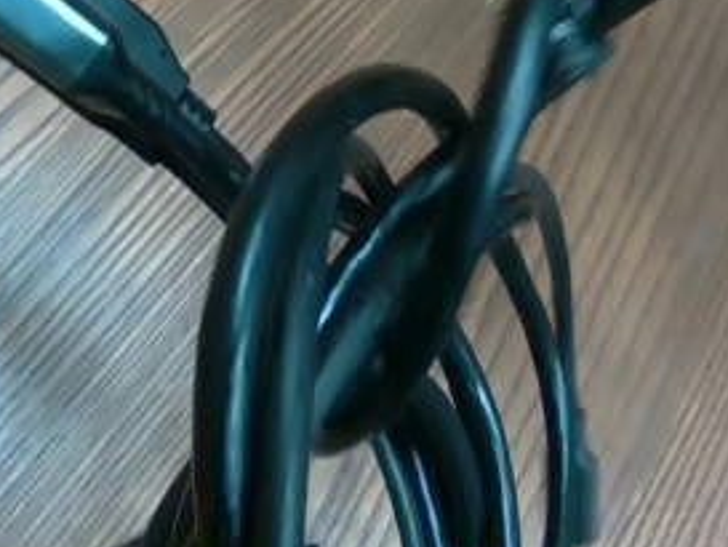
Is the camera closer to pixel (665, 388) than to pixel (508, 540)? Return a boolean.
=> False
Which one is less deep in the scene, pixel (97, 486) or pixel (278, 46)? Reply in plain English.
=> Looks like pixel (97, 486).
Can you tell how far pixel (572, 14) is from the camera? Reply in plain English.
=> Close to 94 mm.
What's the depth of pixel (230, 518) in this frame? Reply in plain English.
=> 73 mm from the camera.
Could you estimate how far pixel (28, 129) is from the camera? Reply in plain English.
=> Roughly 262 mm from the viewpoint.
How far is it from pixel (97, 486) over to pixel (665, 388)? Reply in plain English.
=> About 200 mm apart.
